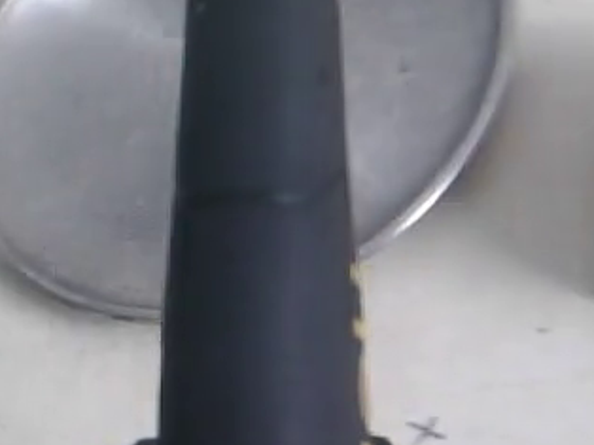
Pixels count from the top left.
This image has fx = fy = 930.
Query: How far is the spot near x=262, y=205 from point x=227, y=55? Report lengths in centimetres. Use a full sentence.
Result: The estimated distance from point x=227, y=55 to the spot near x=262, y=205 is 1.8 centimetres.
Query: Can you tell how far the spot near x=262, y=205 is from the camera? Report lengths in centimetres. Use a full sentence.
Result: The distance between the lens and the spot near x=262, y=205 is 8.7 centimetres.
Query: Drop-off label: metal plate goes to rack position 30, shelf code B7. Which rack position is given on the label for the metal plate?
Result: Position 30
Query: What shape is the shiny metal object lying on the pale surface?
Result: It is round, like a disc or plate.
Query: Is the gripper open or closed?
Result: It can't be told from this view.
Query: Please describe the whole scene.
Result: A long, dark, slightly tapered object runs from the top of the view to the bottom, with yellowish bits along its right edge. Behind it is a round silver-coloured metal plate or lid on a pale surface. A small dark X-shaped mark is visible on the surface near the bottom right.
